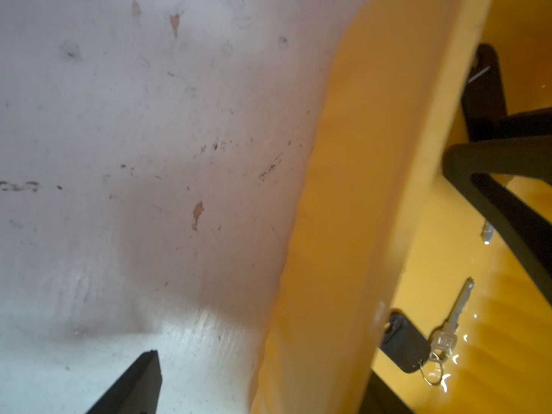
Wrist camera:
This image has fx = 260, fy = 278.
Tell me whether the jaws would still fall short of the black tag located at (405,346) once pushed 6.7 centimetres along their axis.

Nope.

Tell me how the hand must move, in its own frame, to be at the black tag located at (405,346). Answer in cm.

right 9.1; down 3.6; forward 3.8

